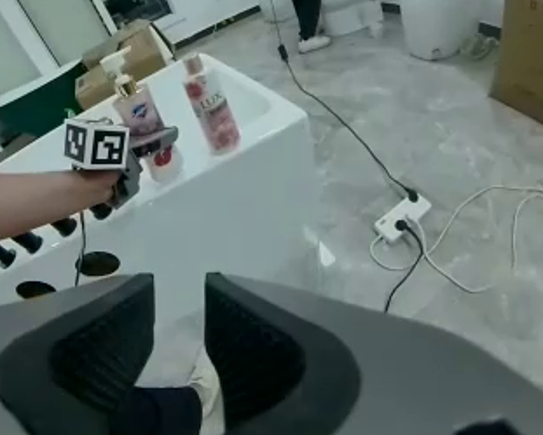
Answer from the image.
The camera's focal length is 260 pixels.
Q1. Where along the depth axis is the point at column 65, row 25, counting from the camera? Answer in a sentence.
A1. Seen from the camera, the point at column 65, row 25 lies at a depth of 184cm.

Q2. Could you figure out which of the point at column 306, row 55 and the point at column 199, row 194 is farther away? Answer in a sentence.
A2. Of the point at column 306, row 55 and the point at column 199, row 194, the camera is farther from the point at column 306, row 55.

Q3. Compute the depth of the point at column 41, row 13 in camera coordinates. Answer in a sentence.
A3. From where the picture was taken, the point at column 41, row 13 is about 158cm away.

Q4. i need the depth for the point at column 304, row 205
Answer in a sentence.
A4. From where the picture was taken, the point at column 304, row 205 is about 77cm away.

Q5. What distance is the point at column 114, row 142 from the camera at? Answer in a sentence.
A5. By my estimate, the point at column 114, row 142 is 32cm from the camera.

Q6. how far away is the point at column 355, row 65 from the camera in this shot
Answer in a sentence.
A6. Measured from the camera, the point at column 355, row 65 is 164cm away.

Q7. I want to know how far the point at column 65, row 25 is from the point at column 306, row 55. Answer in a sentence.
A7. The Euclidean distance from the point at column 65, row 25 to the point at column 306, row 55 measures 271cm.

